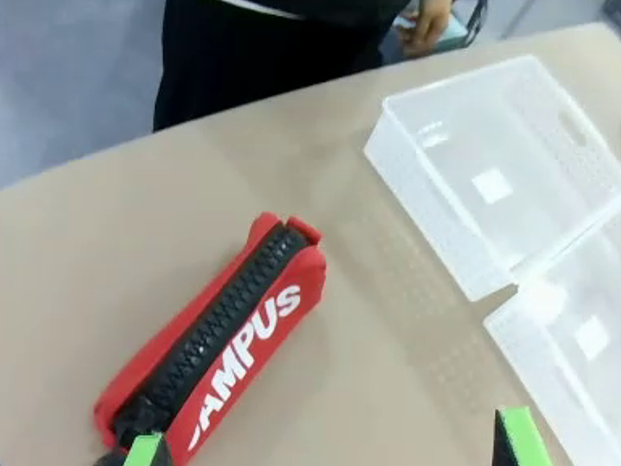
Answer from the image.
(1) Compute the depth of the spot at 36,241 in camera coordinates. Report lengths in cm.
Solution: 44.2
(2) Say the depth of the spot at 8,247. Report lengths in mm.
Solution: 431
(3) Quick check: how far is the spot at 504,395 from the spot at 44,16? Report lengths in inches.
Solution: 71.5
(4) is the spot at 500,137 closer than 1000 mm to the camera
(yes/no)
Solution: Yes
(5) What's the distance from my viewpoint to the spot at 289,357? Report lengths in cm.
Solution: 47.5
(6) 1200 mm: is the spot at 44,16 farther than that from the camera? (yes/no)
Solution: Yes
